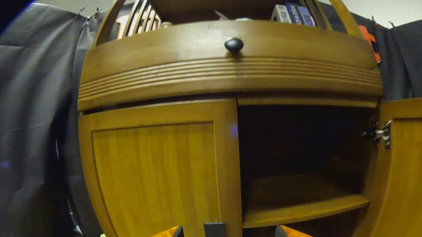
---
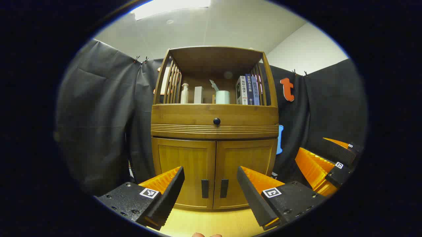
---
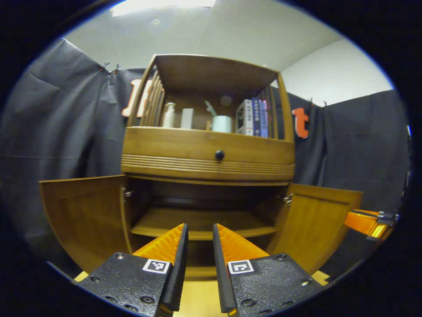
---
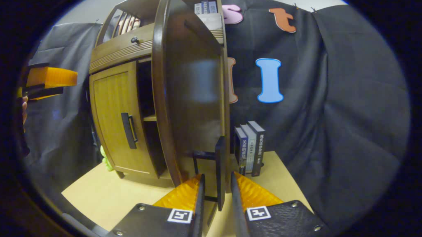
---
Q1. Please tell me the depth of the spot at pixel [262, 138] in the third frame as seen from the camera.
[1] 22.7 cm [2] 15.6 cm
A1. [1]

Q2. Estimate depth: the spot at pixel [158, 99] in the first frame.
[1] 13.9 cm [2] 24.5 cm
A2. [2]

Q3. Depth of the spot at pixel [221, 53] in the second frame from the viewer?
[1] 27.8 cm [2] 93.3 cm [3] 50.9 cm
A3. [3]

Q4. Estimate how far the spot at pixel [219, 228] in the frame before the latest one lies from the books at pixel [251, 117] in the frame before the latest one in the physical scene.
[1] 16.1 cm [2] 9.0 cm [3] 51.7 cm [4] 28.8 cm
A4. [4]

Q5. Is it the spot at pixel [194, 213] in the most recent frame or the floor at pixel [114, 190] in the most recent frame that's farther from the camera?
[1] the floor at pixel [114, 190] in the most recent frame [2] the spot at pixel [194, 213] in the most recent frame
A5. [1]

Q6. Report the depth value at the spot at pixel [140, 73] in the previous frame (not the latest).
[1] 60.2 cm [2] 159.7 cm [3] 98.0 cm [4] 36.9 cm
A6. [4]

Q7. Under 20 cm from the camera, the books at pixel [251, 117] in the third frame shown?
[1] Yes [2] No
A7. [2]

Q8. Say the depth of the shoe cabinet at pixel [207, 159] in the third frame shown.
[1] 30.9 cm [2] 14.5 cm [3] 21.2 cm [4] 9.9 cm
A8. [3]

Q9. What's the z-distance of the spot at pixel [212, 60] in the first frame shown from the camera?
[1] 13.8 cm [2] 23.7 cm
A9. [2]

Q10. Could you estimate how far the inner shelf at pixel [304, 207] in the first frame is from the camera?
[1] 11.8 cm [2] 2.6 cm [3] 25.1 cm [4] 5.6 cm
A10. [3]

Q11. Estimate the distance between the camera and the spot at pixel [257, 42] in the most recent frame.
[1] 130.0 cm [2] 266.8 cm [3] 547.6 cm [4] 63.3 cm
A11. [4]

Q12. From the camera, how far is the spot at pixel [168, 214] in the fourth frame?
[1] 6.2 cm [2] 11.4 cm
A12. [1]

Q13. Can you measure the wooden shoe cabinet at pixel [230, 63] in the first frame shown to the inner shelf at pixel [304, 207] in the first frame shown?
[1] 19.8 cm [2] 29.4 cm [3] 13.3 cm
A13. [2]

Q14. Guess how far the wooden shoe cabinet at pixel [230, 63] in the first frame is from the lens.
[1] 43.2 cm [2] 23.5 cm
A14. [2]

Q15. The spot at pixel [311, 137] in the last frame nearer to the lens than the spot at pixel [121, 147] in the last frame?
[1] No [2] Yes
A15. [1]

